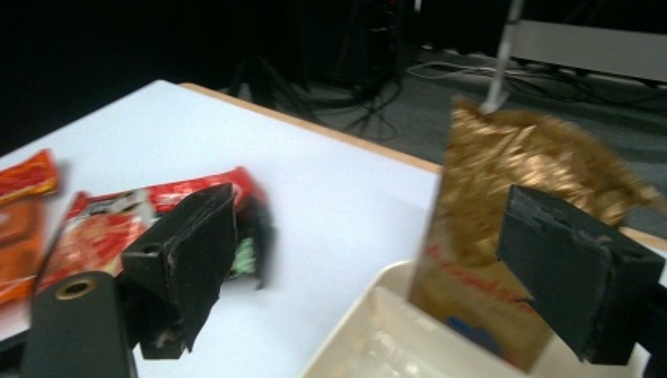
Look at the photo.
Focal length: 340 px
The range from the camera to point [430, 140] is 1495 mm.
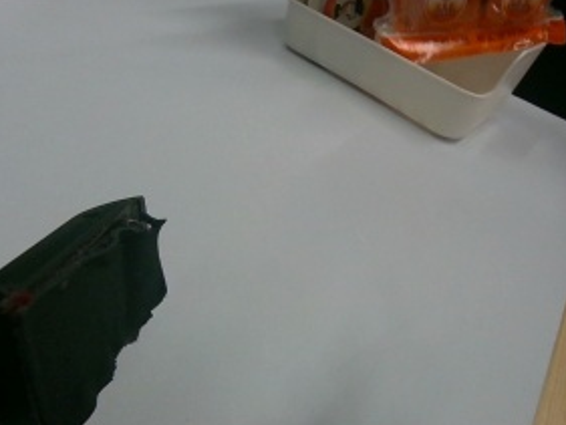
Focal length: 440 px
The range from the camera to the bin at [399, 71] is 369 mm.
